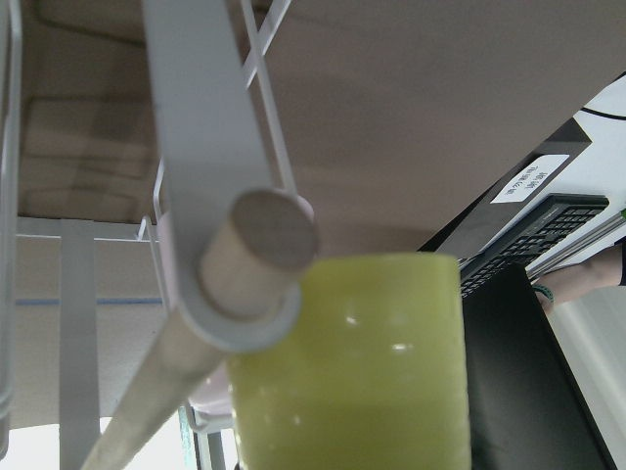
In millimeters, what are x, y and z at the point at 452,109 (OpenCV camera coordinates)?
(95, -85, 309)

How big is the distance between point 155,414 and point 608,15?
0.326m

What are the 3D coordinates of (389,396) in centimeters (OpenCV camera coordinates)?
(1.7, 3.6, 10.1)

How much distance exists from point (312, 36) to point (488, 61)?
4.67 inches

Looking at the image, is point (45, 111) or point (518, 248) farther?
point (518, 248)

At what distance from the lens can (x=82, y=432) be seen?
0.237m

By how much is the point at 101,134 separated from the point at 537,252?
799 mm

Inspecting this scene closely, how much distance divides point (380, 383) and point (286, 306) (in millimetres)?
42

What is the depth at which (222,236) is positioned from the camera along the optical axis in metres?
0.065

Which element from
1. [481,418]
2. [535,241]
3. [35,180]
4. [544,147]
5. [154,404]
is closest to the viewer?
[154,404]

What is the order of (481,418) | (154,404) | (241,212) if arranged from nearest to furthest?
(241,212)
(154,404)
(481,418)

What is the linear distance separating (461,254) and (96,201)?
479 millimetres

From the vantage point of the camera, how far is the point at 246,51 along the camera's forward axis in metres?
0.228

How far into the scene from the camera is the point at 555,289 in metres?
0.997

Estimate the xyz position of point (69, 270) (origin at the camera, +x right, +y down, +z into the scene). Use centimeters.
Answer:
(-15.3, 2.3, 28.4)

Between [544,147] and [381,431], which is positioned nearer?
[381,431]

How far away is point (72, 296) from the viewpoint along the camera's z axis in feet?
0.905

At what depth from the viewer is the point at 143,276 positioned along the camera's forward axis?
15.29 inches

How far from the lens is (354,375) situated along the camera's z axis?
0.101 m

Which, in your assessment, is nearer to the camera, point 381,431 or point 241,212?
point 241,212

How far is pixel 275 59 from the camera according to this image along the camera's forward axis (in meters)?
0.240

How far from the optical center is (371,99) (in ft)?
0.925

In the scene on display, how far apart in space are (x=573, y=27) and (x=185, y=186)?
29.4 cm
